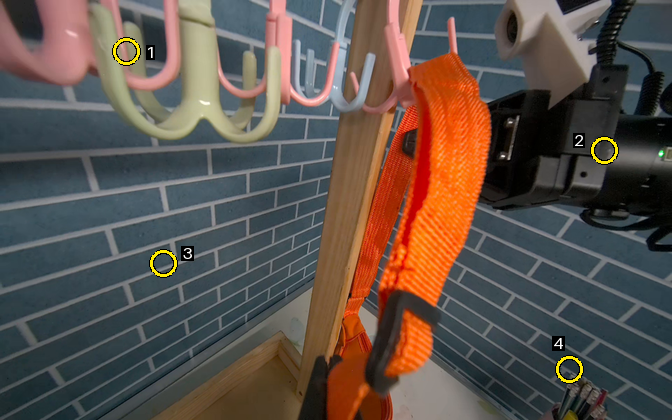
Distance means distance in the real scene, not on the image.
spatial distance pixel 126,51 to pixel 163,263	0.33 meters.
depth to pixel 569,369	0.44 meters.
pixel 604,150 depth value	0.13 meters.
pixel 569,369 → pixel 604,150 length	0.53 meters.
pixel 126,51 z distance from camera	0.09 meters.
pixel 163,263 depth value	0.35 meters.
